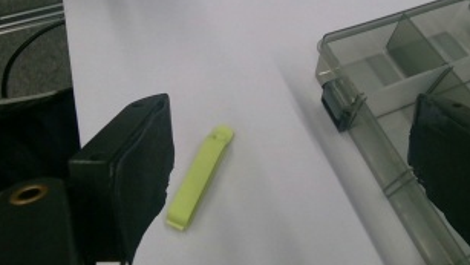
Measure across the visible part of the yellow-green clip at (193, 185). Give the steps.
Physical span: about 6.7 cm
Endpoints: (173, 227), (223, 125)
Span in the image = sqrt((223 - 173)^2 + (227 - 125)^2) = 114 px
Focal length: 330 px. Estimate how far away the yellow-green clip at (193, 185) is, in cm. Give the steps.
Distance from the camera = focal length * physical span / span in the image = 330 * 6.7 / 114 = 19.4 cm
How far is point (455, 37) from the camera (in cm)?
26.6
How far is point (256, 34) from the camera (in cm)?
26.7
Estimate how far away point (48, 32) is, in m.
1.106
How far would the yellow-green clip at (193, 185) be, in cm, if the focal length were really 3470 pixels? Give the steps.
Distance from the camera = focal length * physical span / span in the image = 3470 * 6.7 / 114 = 203.9 cm
